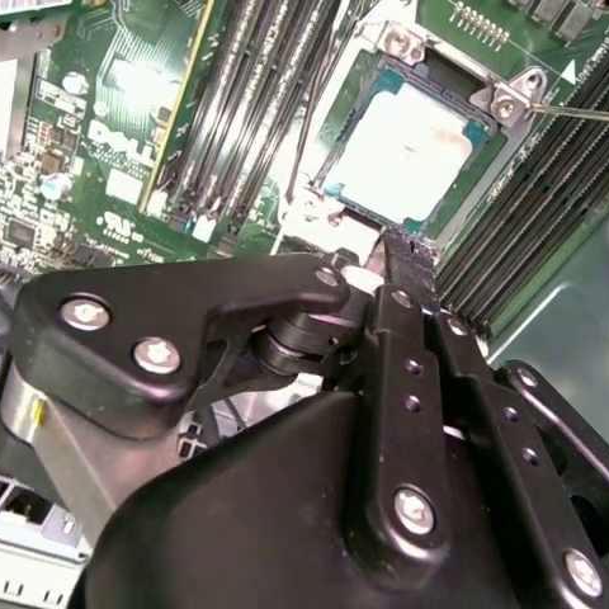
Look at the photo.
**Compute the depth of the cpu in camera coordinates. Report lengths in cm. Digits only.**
19.1

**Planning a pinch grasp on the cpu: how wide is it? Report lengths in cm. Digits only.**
4.2

